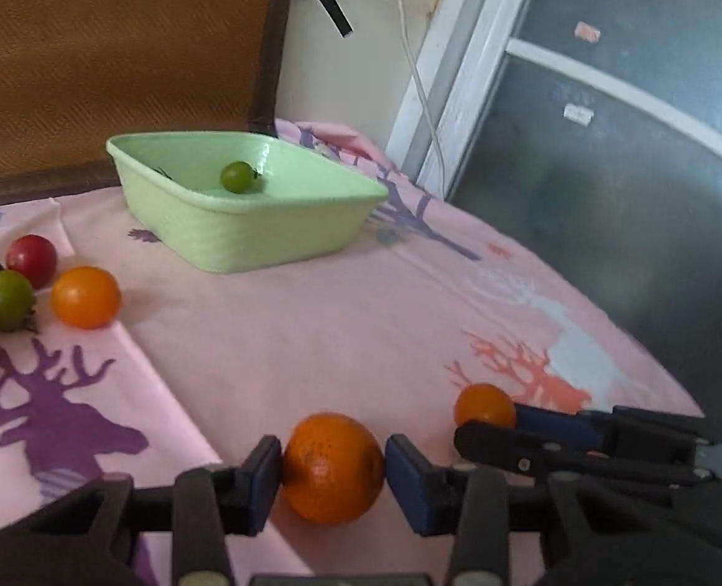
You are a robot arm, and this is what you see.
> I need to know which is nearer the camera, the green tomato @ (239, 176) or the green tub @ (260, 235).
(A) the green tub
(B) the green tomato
A
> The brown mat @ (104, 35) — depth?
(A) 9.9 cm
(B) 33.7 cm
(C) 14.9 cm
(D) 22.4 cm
B
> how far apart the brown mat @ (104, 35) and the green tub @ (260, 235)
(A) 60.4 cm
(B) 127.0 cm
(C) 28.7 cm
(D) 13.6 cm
C
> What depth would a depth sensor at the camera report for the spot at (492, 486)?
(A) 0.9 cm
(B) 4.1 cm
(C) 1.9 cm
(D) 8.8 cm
D
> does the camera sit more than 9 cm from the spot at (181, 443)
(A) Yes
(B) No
A
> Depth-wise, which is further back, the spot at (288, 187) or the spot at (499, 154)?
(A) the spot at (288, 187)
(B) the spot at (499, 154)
B
